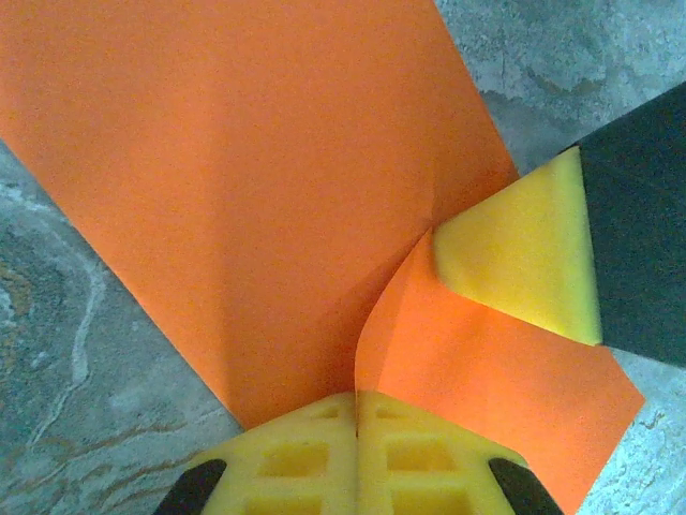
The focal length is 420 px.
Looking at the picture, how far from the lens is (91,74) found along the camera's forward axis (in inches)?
2.84

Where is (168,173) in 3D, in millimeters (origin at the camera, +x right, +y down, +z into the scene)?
(-33, -16, 78)

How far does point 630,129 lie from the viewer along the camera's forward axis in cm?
6.8

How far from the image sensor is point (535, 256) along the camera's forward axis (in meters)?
0.079

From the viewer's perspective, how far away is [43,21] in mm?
69

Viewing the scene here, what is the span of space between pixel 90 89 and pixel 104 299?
36mm

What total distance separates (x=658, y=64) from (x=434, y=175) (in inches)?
4.82

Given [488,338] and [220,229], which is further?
[488,338]

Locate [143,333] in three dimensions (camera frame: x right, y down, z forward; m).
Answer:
(-0.037, 0.014, 0.075)

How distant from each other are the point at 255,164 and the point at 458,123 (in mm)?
57

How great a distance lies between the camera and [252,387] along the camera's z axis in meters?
0.085

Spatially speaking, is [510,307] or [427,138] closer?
[510,307]

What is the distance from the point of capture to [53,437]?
0.226 ft

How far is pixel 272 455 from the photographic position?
69mm

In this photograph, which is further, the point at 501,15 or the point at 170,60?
the point at 501,15

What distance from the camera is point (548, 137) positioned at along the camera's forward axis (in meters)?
0.129

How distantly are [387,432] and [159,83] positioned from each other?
75 mm

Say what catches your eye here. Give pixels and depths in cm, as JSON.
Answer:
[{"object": "paper", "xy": [258, 182], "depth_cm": 8.6}]
